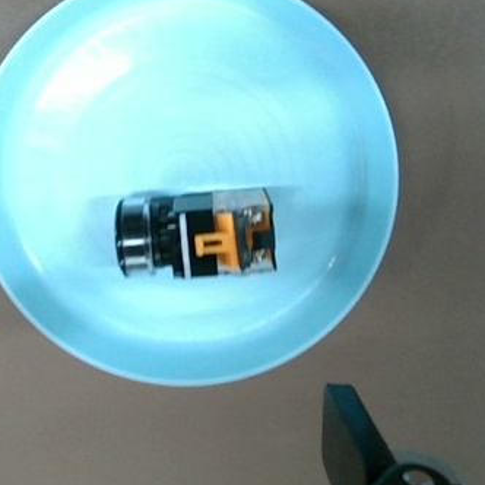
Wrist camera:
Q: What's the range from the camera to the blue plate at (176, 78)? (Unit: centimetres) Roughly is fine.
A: 25
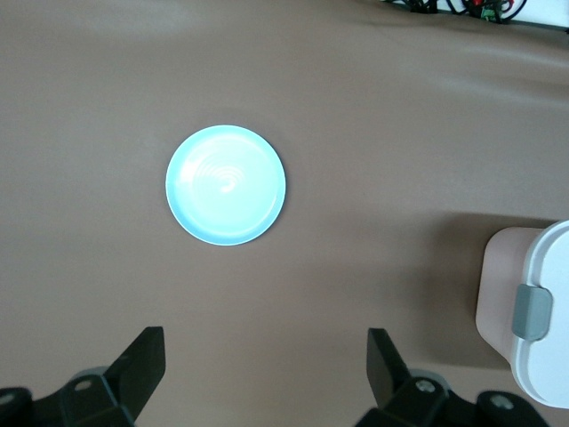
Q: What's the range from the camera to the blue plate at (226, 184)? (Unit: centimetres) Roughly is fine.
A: 54
